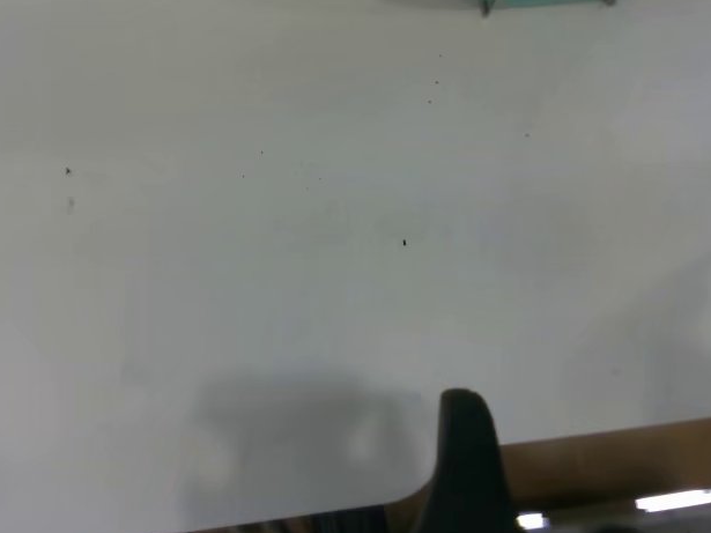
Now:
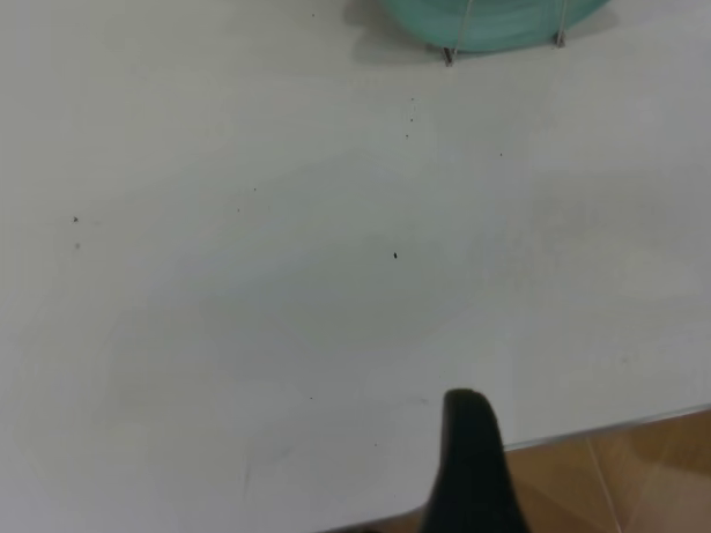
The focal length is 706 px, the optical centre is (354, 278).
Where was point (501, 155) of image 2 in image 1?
[526, 138]
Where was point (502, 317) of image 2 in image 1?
[502, 325]
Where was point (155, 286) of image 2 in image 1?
[154, 257]
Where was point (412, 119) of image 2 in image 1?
[436, 82]
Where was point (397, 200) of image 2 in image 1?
[410, 182]
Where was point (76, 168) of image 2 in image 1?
[67, 106]
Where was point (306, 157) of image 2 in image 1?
[318, 120]
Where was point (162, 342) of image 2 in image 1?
[161, 321]
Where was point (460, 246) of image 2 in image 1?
[470, 243]
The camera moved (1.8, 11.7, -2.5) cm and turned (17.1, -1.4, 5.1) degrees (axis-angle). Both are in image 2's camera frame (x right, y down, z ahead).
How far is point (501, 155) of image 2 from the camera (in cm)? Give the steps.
Match in image 1: (526, 138)
Lens distortion: small
Corrected for the turn = (526, 138) rotated by (-17.1, 1.4, -5.1) degrees = (538, 335)
Parallax in y = 335 - 155 = 180 px
Pixels from centre = 335 - 278 = 57 px
Depth = (focal length * move down - pixels from centre * move ahead) / parallax = (706 * 11.7 - 57 * (-2.5)) / 180 = (8260.2 - (-142.5)) / 180 = 8402.7 / 180 = 46.7 cm
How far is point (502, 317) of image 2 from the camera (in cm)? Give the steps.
Match in image 1: (502, 325)
Lens distortion: small
Corrected for the turn = (502, 325) rotated by (-17.1, 1.4, -5.1) degrees = (544, 533)
Parallax in y = 533 - 317 = 216 px
Pixels from centre = 533 - 278 = 255 px
Depth = (focal length * move down - pixels from centre * move ahead) / parallax = (706 * 11.7 - 255 * (-2.5)) / 216 = (8260.2 - (-637.5)) / 216 = 8897.7 / 216 = 41.2 cm
